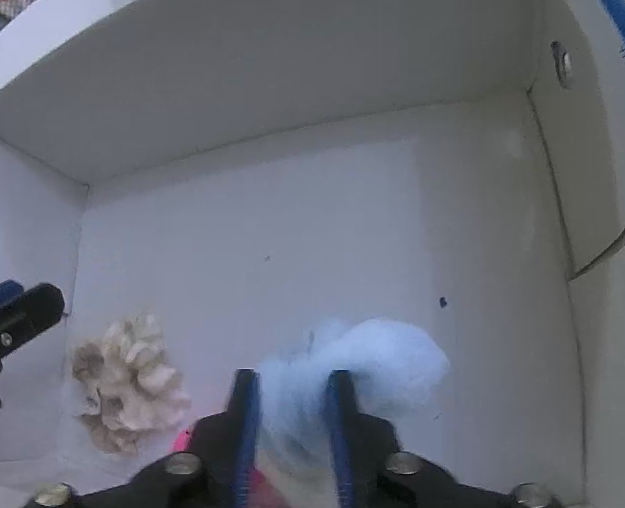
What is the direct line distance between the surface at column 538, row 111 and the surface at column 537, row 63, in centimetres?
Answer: Looks like 2.7 centimetres.
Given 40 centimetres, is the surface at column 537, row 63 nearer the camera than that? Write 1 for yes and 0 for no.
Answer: 1
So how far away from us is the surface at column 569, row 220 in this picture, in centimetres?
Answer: The camera is 17.3 centimetres from the surface at column 569, row 220.
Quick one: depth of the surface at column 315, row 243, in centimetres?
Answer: Somewhere near 22.3 centimetres.
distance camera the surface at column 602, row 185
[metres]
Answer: The depth is 0.131 metres.
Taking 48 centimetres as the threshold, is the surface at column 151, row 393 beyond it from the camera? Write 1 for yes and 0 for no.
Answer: 0
